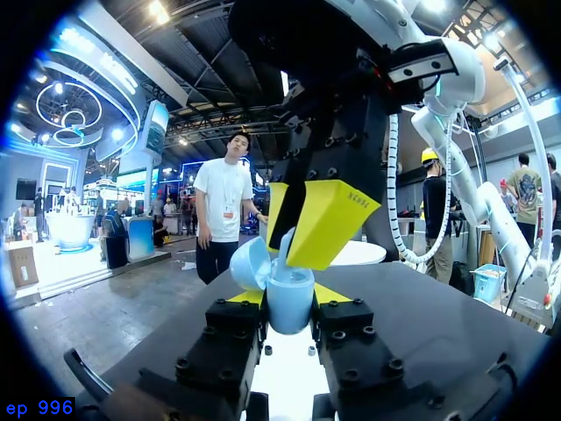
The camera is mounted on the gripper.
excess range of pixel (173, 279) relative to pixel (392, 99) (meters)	1.9
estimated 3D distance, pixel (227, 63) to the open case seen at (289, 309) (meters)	4.2
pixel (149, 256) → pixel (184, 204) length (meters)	2.8
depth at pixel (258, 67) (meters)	2.9
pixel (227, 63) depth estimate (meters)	2.7
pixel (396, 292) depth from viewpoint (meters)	0.4
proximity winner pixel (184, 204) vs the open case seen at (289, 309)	open case seen at (289, 309)
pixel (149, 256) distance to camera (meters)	2.4
